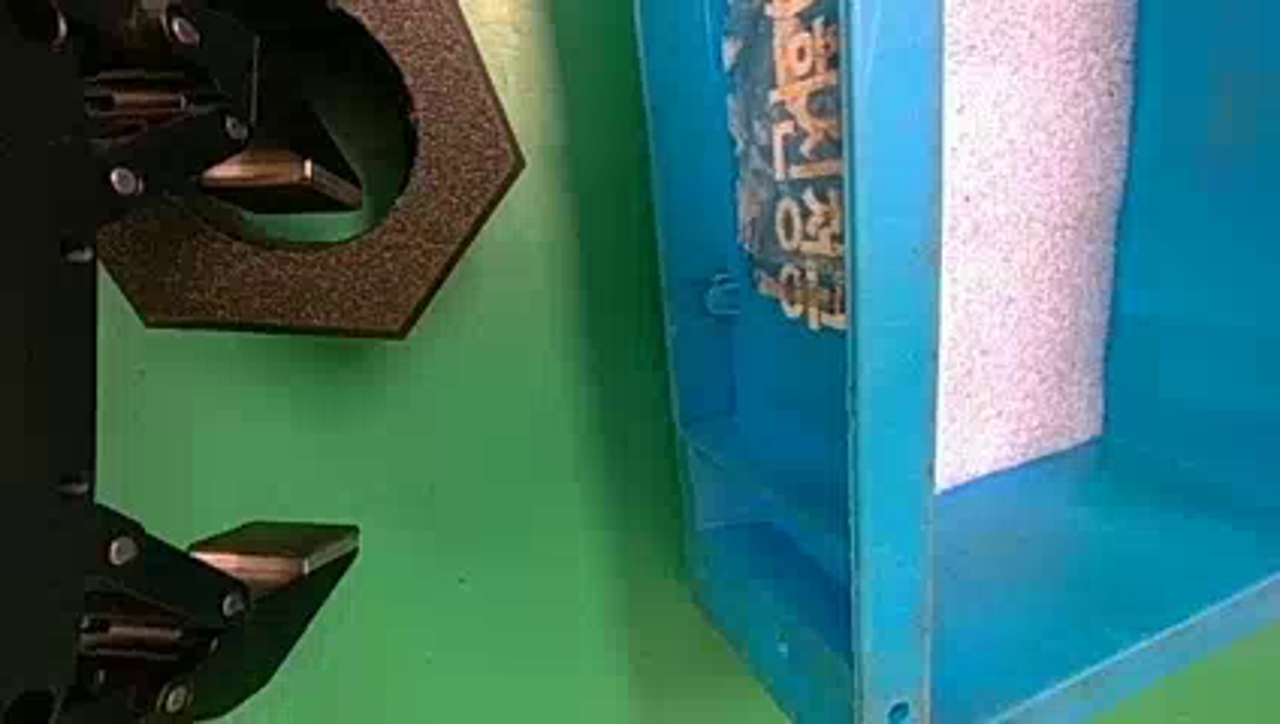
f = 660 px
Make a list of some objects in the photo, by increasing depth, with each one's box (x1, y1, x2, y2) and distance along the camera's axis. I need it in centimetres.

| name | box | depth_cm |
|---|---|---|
| blue metal box | [637, 0, 1280, 724] | 17.2 |
| white foam block | [936, 0, 1135, 489] | 24.8 |

